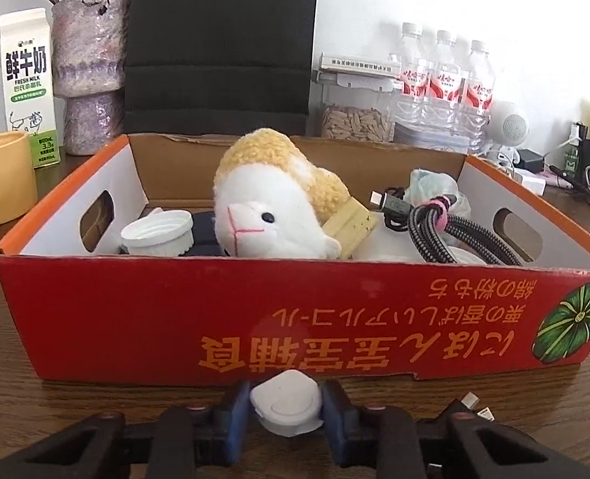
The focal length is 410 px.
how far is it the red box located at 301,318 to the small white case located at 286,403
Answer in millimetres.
Just about 39 millimetres.

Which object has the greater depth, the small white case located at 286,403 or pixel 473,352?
Pixel 473,352, it's more distant.

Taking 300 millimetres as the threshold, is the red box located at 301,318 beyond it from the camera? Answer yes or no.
no

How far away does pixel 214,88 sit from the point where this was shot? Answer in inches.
Estimated at 20.4 inches.

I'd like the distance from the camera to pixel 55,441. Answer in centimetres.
That's 7.2 centimetres.

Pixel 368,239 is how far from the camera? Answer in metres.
It's roughly 0.237 metres from the lens.

